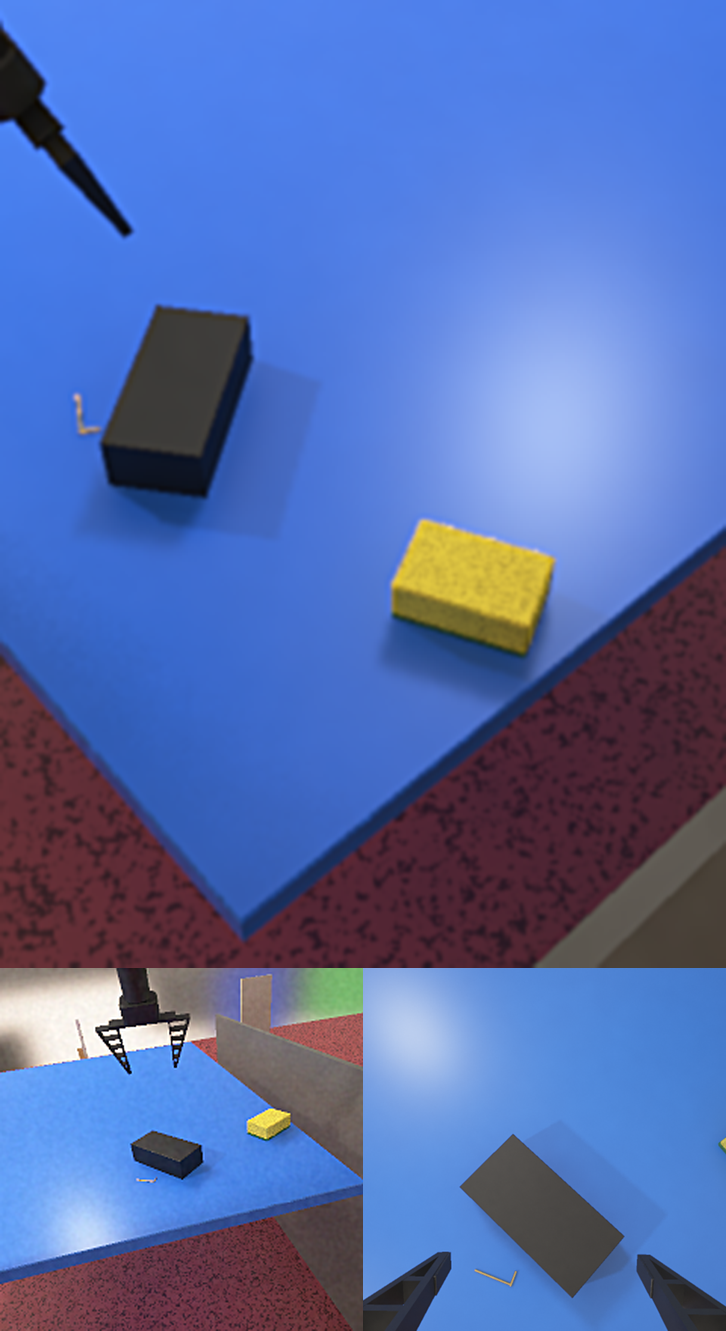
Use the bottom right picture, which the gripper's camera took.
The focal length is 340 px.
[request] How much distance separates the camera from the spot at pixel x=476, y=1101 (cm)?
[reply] 41.3
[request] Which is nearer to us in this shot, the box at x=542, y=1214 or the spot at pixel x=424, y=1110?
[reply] box at x=542, y=1214
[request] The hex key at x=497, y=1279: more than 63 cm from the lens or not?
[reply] Nope
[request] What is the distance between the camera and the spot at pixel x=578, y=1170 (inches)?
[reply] 15.5
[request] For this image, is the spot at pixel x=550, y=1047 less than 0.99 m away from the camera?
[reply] Yep
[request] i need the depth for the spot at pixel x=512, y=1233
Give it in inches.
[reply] 12.9
